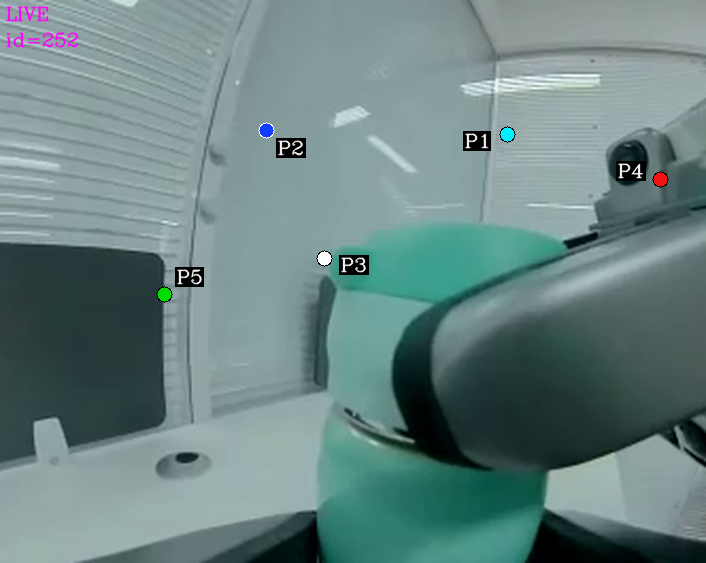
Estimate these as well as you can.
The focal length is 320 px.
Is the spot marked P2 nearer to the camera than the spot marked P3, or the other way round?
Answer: spot marked P2
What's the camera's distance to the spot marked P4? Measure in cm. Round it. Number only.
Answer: 8
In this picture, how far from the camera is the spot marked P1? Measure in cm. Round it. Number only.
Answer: 148
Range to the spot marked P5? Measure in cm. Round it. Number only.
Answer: 46
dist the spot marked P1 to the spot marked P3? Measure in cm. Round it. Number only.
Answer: 130
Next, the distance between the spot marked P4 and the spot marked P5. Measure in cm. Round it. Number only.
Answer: 54
